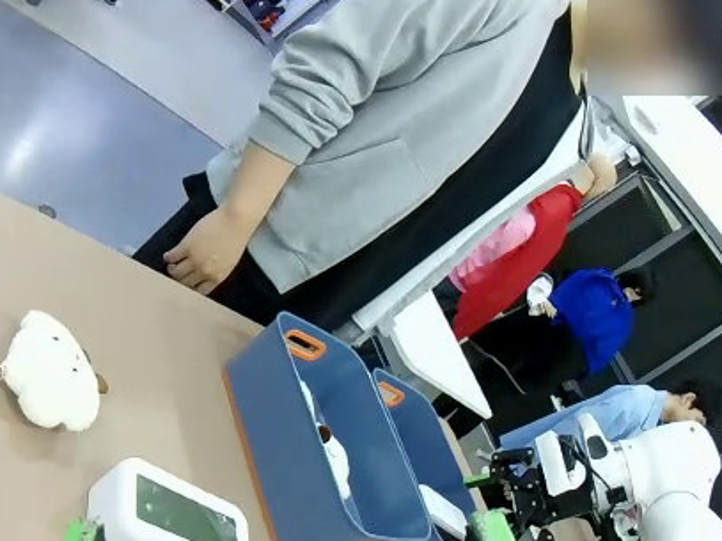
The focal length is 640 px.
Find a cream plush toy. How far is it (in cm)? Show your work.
Position in the image: (48, 369)
Edge pixels: (17, 334), (87, 426)
Size in pixels = √((87 - 17)² + (426 - 334)²) = 116 px
Physical size ≈ 9.0 cm
Depth = focal length · physical size / size in pixels = 640 · 9.0 / 116 = 49.7 cm
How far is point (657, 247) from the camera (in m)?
3.69
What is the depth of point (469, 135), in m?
0.77
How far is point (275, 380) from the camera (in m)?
0.69
